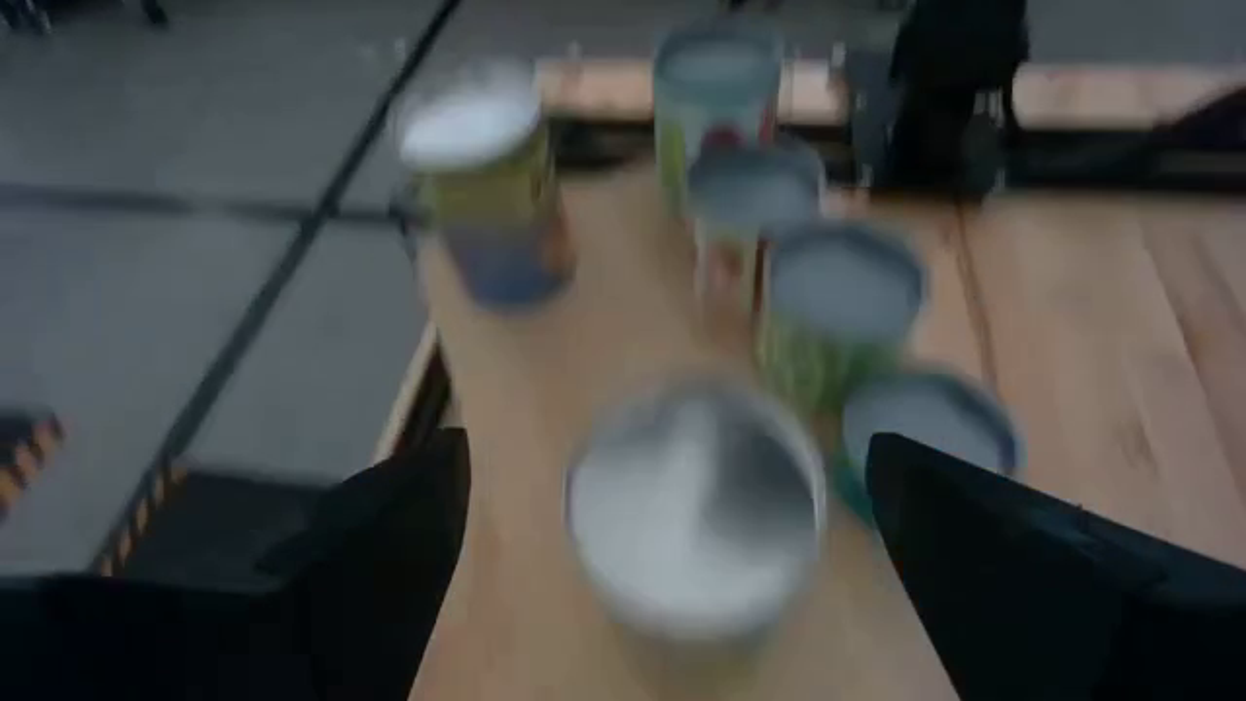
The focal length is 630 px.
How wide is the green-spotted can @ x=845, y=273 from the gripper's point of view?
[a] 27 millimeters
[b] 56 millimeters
[b] 56 millimeters
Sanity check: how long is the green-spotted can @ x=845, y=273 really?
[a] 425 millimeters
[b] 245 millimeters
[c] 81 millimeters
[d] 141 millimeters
[c] 81 millimeters
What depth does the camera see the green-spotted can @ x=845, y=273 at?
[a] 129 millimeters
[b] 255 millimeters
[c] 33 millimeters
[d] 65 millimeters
[b] 255 millimeters
